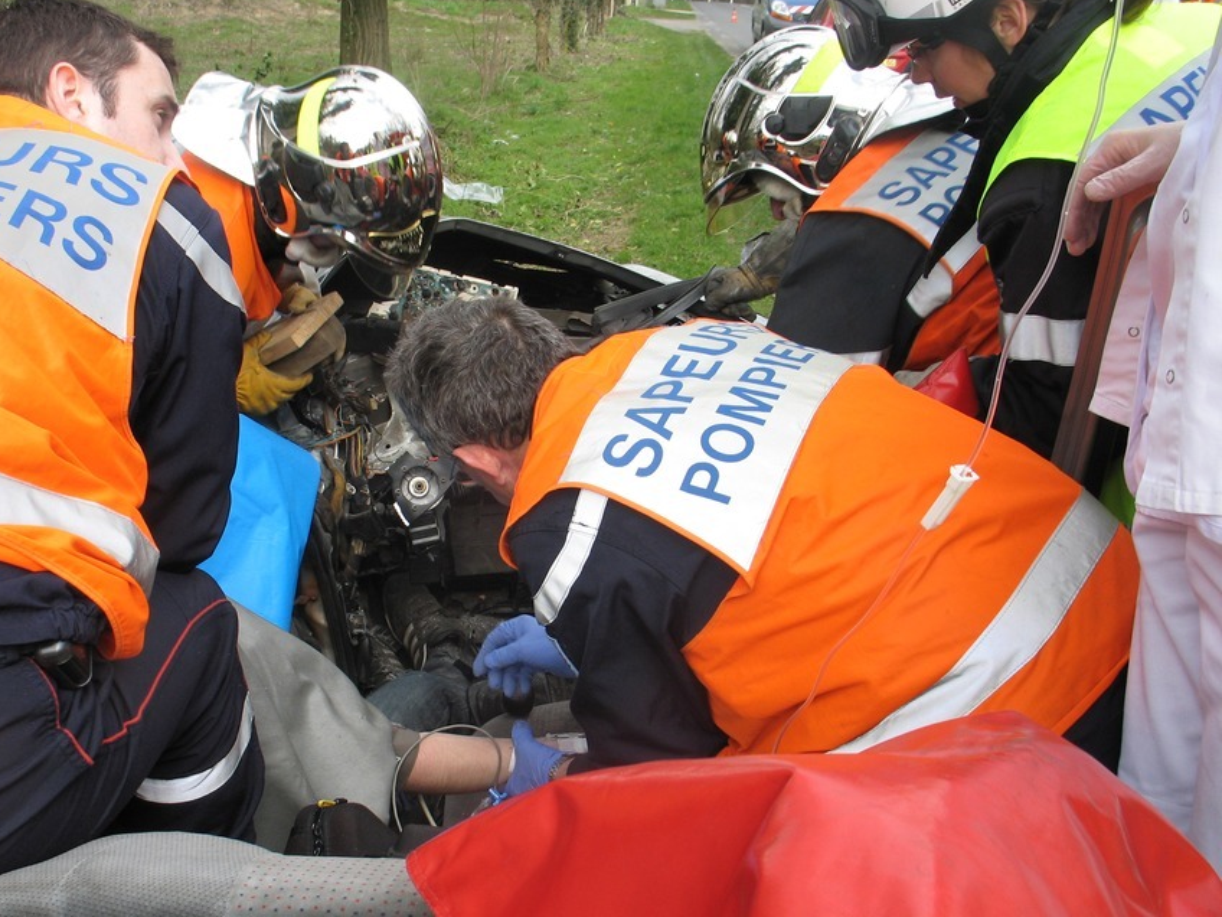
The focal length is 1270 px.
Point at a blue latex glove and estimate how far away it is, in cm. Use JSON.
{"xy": [520, 656], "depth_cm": 173.4}
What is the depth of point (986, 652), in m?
1.17
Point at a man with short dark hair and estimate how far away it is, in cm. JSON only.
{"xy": [765, 541], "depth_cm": 117.0}
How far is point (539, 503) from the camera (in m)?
1.23
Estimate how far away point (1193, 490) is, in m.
0.90
